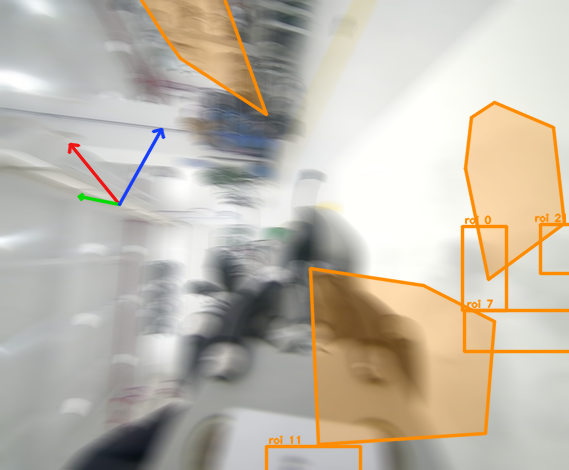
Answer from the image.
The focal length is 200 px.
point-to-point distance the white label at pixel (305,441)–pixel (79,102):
6.30 m
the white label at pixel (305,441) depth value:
0.05 m
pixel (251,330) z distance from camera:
0.07 m
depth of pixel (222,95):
4.14 m
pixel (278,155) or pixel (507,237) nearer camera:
pixel (507,237)
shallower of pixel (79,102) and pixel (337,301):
pixel (337,301)
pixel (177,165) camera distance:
4.90 m
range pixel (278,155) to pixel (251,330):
4.65 m
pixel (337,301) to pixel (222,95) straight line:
5.12 m
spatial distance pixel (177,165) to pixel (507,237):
5.89 m
